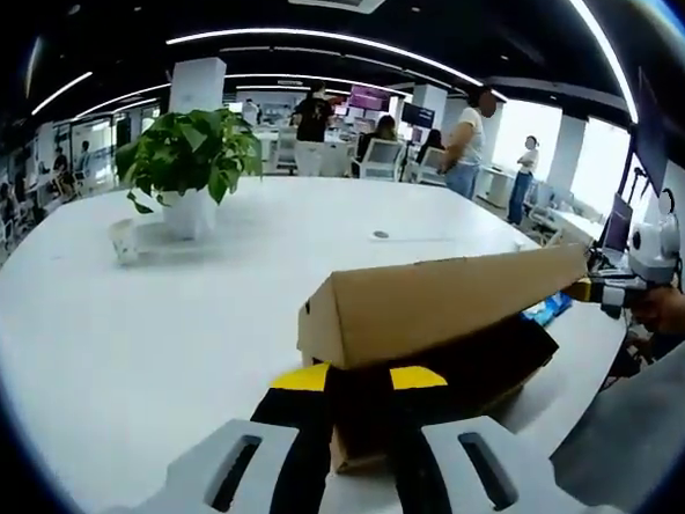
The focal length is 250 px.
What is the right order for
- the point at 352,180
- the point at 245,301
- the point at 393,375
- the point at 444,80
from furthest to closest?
1. the point at 444,80
2. the point at 352,180
3. the point at 245,301
4. the point at 393,375

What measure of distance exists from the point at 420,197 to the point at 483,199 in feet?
13.586

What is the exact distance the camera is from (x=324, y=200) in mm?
806

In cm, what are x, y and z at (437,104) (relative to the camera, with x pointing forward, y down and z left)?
(548.3, -425.4, -257.8)

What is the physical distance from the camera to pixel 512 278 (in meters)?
0.127

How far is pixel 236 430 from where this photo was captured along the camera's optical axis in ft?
0.184

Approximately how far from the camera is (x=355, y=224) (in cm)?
66.4

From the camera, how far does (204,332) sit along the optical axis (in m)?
0.296

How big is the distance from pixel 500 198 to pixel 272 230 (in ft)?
15.611

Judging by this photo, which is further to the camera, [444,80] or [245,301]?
[444,80]

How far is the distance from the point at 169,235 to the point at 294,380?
0.599 metres

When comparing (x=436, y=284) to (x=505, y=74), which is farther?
(x=505, y=74)

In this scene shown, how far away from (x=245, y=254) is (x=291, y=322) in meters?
0.210

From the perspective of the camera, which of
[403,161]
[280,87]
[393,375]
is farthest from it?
[280,87]

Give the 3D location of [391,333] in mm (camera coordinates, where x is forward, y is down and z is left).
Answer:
(94, 31, -20)

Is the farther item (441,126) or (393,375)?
(441,126)

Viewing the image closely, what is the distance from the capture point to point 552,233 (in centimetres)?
271.0

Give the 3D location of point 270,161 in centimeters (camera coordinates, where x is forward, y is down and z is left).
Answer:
(306.3, -129.1, 100.1)

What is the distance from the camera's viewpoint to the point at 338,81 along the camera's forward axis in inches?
209.03

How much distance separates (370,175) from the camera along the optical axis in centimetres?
268.2

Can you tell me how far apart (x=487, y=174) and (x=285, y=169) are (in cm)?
380.4

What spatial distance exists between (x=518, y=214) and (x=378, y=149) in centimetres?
258.7

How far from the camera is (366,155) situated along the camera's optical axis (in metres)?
2.536
